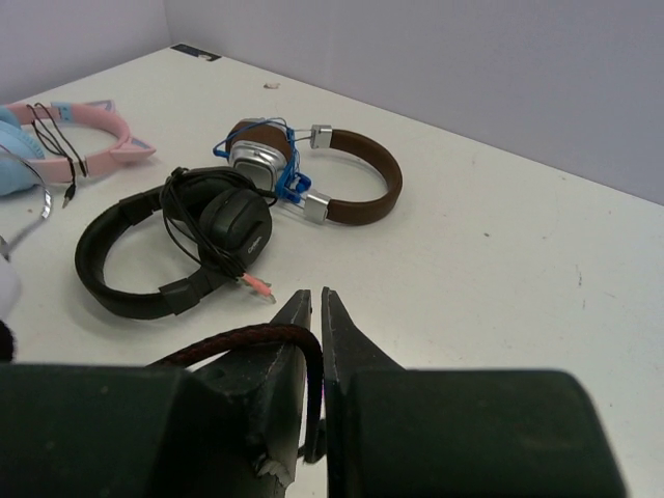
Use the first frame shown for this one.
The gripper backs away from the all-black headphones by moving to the right.
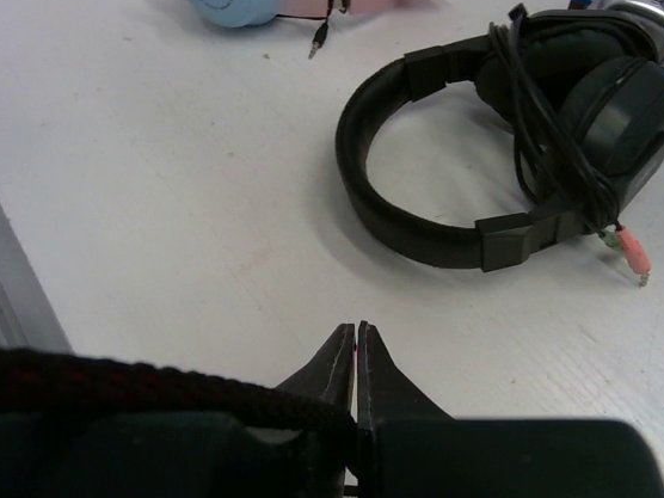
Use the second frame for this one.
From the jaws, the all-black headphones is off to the right as seen in the photo.
